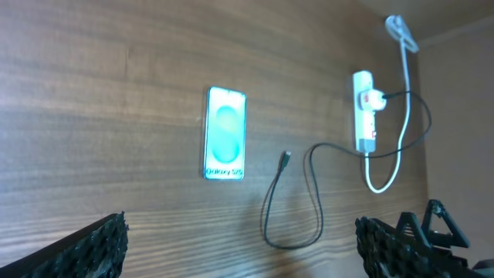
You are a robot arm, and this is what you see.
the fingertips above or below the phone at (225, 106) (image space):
Below.
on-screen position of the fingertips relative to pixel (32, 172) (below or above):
Below.
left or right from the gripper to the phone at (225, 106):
Left.
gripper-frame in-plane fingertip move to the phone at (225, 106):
Left by 4 cm and down by 6 cm.
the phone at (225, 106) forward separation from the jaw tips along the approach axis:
32 cm.
